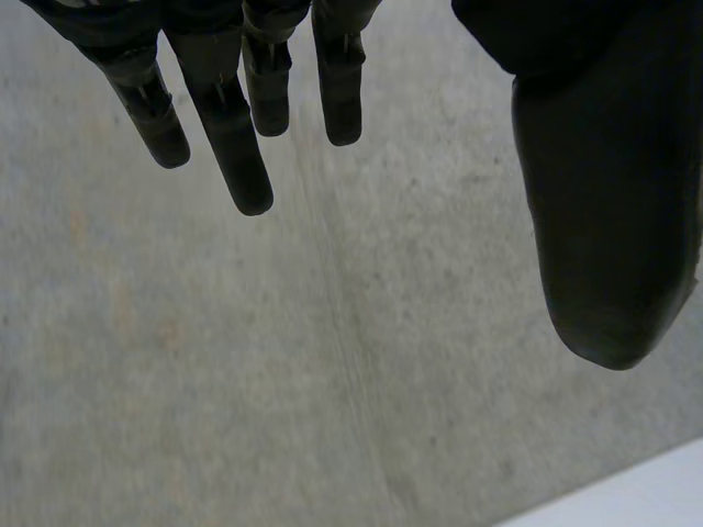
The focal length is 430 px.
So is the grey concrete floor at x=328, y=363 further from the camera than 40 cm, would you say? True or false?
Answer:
True
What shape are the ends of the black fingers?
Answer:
Rounded.
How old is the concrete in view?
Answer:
Can't tell from the photo.
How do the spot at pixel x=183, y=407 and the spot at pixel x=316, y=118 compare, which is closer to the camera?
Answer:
The spot at pixel x=183, y=407
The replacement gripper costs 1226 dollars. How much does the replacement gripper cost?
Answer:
The replacement gripper costs 1226 dollars.
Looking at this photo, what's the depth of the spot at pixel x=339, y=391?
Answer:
65.5 cm
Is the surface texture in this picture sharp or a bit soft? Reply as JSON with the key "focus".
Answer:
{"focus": "a bit soft"}
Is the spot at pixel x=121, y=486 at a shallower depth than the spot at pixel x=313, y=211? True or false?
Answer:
True
